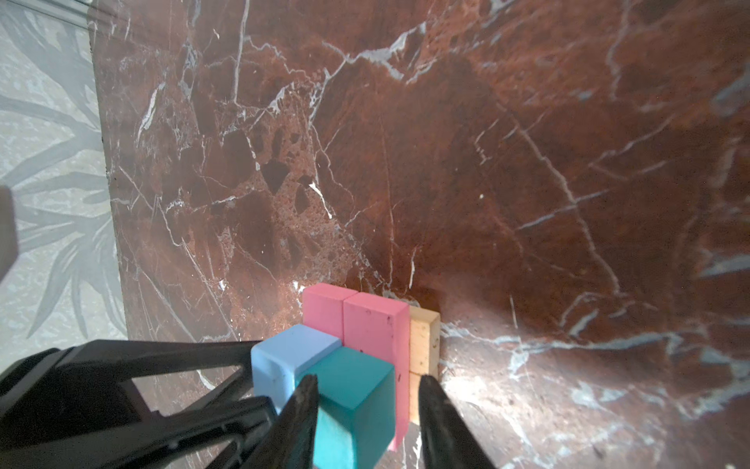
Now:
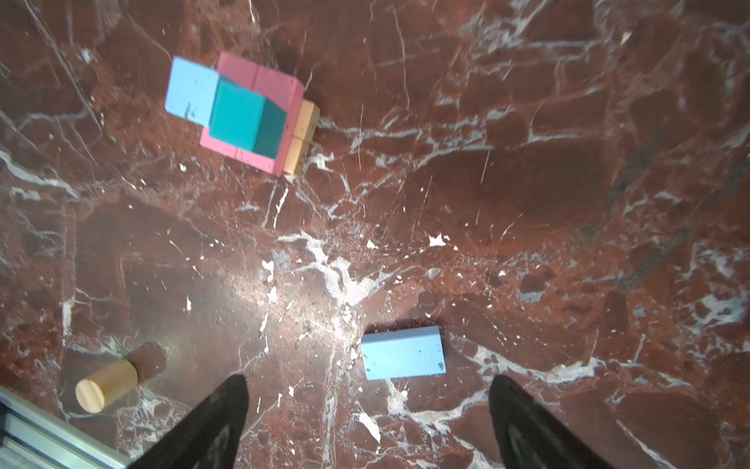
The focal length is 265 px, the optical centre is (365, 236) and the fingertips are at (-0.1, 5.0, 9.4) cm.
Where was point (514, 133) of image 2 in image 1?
out of view
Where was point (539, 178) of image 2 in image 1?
out of view
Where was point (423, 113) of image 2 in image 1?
[659, 298]
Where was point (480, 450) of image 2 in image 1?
out of view
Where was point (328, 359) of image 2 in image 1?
out of view
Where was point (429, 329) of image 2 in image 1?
out of view
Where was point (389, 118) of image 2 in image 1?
[576, 315]
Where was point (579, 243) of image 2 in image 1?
out of view
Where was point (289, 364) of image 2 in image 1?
out of view
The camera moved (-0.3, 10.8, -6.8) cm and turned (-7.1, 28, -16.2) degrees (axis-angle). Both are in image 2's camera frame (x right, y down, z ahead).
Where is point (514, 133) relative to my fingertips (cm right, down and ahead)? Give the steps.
Match in image 1: out of view, so can't triangulate
Estimated depth ≈ 18.2 cm
Right of the camera ≈ 10.3 cm
Down from the camera ≈ -6.7 cm
Offset = (right, down, depth) - fingertips = (10.3, -6.7, 18.2) - (-0.1, 5.0, 9.4) = (10.4, -11.7, 8.8) cm
Between the fingers? no
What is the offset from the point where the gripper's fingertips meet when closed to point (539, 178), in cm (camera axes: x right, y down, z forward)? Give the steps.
Match in image 1: out of view, so can't triangulate
Estimated depth ≈ 18.3 cm
Right of the camera ≈ 12.1 cm
Down from the camera ≈ -3.8 cm
Offset = (right, down, depth) - fingertips = (12.1, -3.8, 18.3) - (-0.1, 5.0, 9.4) = (12.2, -8.8, 8.9) cm
Between the fingers? no
